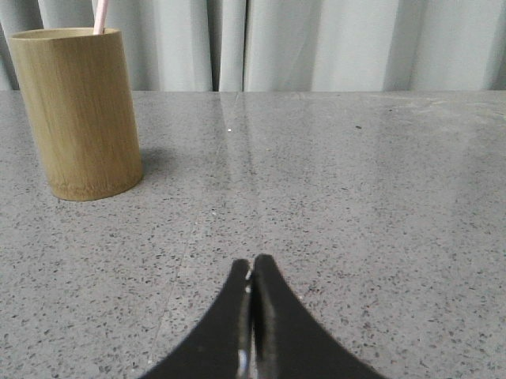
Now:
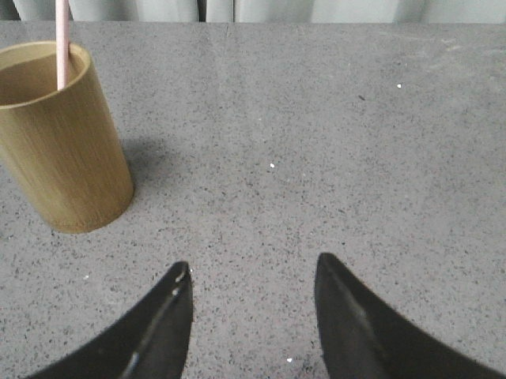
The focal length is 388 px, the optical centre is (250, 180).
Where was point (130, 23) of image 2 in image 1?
[152, 91]
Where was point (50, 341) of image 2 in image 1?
[40, 270]
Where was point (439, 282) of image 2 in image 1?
[450, 232]
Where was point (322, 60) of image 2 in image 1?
[321, 109]
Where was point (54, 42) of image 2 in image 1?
[91, 28]
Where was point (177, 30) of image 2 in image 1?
[193, 95]
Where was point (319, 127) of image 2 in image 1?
[320, 142]
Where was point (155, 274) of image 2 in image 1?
[156, 226]
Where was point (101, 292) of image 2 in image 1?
[100, 237]
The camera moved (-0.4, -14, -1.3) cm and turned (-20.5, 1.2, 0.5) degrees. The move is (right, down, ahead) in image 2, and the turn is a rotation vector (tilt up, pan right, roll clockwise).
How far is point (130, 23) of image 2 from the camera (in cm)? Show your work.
Match in image 1: (152, 91)
Lens distortion: small
Without the rotation = (152, 91) rotated by (20.5, -1.2, -0.5) degrees = (124, -76)
Disparity in y = -76 - 23 = -99 px
Pixels from centre = -76 - 180 = -256 px
Depth = (focal length × move down - pixels from centre × move ahead) / disparity = (388 × (-14) - (-256) × (-1.3)) / (-99) = (-5432 - 332.8) / (-99) = -5764.8 / (-99) = 58.2 cm
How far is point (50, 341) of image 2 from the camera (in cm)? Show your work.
Match in image 1: (40, 270)
Lens distortion: small
Without the rotation = (40, 270) rotated by (20.5, -1.2, -0.5) degrees = (34, 131)
Disparity in y = 131 - 341 = -210 px
Pixels from centre = 131 - 180 = -49 px
Depth = (focal length × move down - pixels from centre × move ahead) / disparity = (388 × (-14) - (-49) × (-1.3)) / (-210) = (-5432 - 63.7) / (-210) = -5495.7 / (-210) = 26.2 cm
